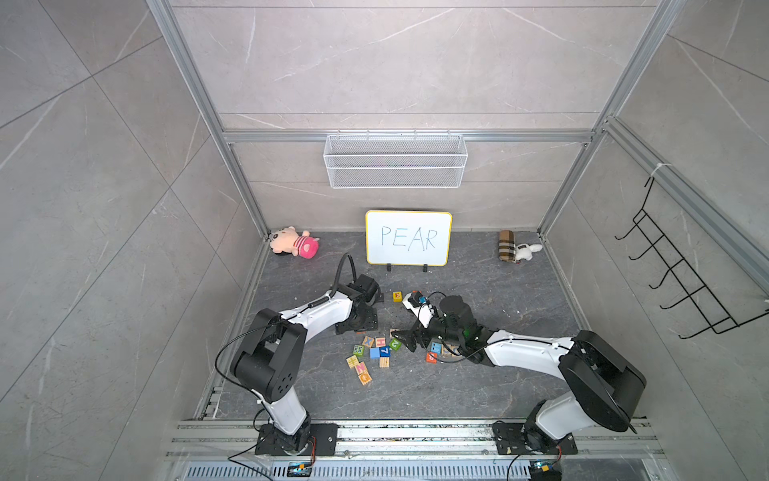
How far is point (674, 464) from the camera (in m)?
0.720
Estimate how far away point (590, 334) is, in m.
0.490
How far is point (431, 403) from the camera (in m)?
0.812
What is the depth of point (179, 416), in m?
0.784
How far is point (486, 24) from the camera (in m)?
0.726
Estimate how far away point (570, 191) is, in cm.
109.1
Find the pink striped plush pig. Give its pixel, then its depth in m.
(283, 241), 1.107 m
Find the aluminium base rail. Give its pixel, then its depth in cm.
(194, 440), 76.4 cm
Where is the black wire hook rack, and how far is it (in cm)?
(721, 320), 59.0 cm
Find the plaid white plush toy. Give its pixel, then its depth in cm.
(508, 251), 111.9 cm
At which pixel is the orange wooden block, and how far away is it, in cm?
(365, 378), 84.2 cm
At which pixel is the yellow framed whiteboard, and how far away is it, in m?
(411, 237), 1.050 m
